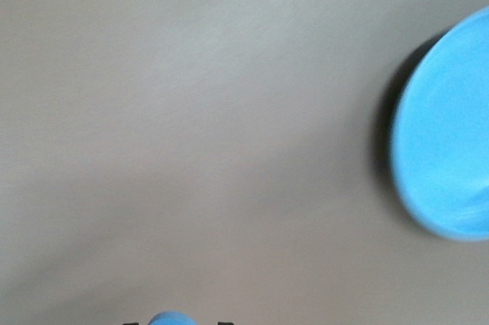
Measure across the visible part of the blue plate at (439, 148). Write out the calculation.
Real size ~ 16.7 cm
Opposite edges: (439, 39), (439, 235)
Apparent size = 235 - 39 = 196 px
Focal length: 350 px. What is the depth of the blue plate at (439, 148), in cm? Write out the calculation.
Distance from the camera = focal length * real size / apparent size = 350 * 16.7 / 196 = 29.8 cm
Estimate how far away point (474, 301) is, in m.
0.375
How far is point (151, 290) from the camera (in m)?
0.314
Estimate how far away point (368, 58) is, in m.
0.297
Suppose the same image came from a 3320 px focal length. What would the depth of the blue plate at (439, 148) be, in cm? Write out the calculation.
Distance from the camera = focal length * real size / apparent size = 3320 * 16.7 / 196 = 282.9 cm
